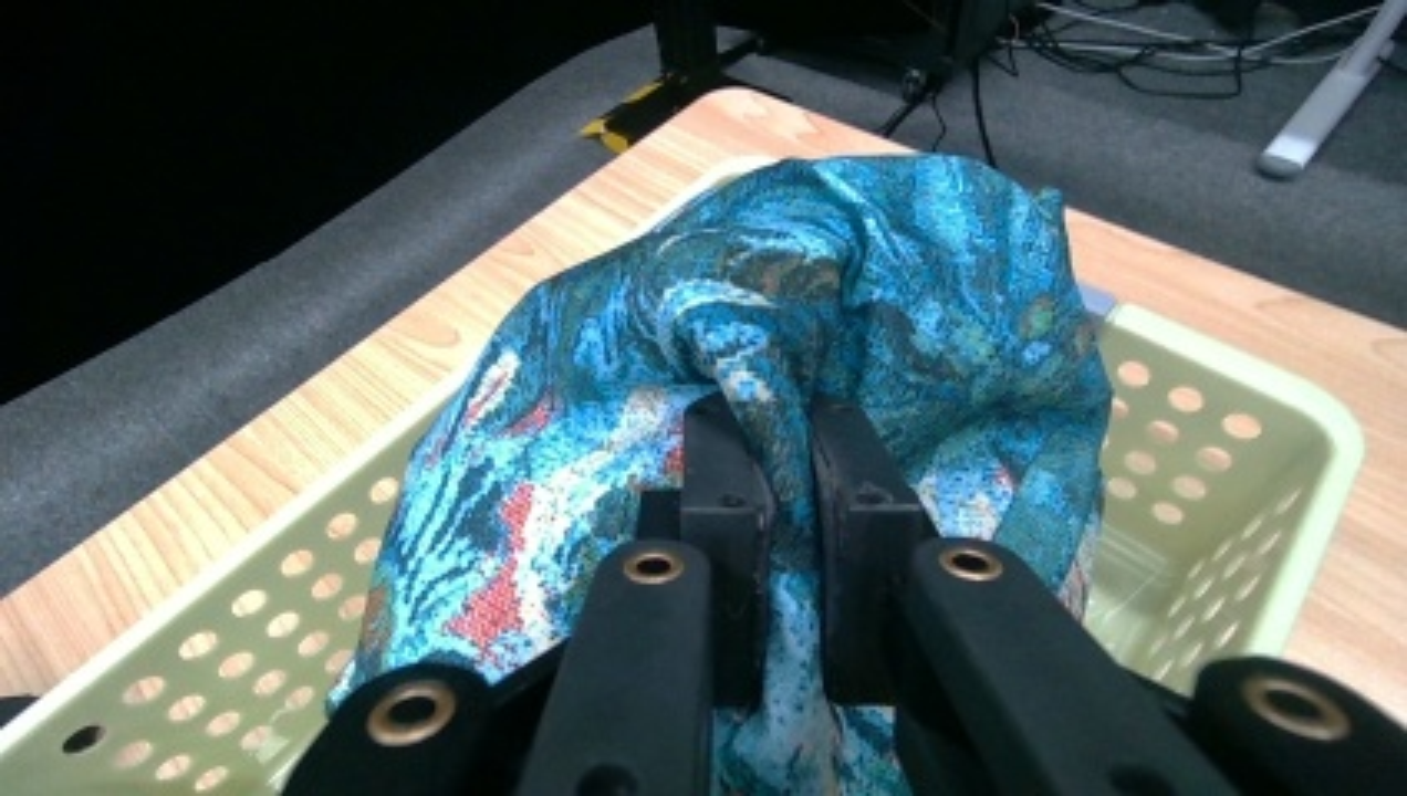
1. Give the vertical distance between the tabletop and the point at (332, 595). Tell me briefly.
The point at (332, 595) is 1.9 inches above the tabletop.
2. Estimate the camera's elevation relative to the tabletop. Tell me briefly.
The lens's height over the tabletop is 9.7 inches.
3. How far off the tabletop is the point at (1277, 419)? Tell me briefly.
The point at (1277, 419) is 3.0 inches above the tabletop.
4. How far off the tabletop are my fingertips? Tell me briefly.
The tool tip's height over the tabletop is 6.0 inches.
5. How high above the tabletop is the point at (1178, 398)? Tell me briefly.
Measured up from the tabletop, the point at (1178, 398) is at 2.7 inches.
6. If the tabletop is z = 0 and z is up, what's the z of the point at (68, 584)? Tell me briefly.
The point at (68, 584) is 0.0 inches above the tabletop.
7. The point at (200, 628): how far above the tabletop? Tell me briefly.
Measured up from the tabletop, the point at (200, 628) is at 2.9 inches.
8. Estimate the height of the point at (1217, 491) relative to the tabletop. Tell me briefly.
The point at (1217, 491) is 1.7 inches above the tabletop.
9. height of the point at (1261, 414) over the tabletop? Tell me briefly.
The point at (1261, 414) is 3.0 inches above the tabletop.
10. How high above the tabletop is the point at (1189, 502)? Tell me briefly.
Relative to the tabletop, the height of the point at (1189, 502) is 1.4 inches.
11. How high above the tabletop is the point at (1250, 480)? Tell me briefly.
Measured up from the tabletop, the point at (1250, 480) is at 2.1 inches.
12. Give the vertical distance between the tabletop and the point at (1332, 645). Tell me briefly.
The point at (1332, 645) is 0.0 inches above the tabletop.
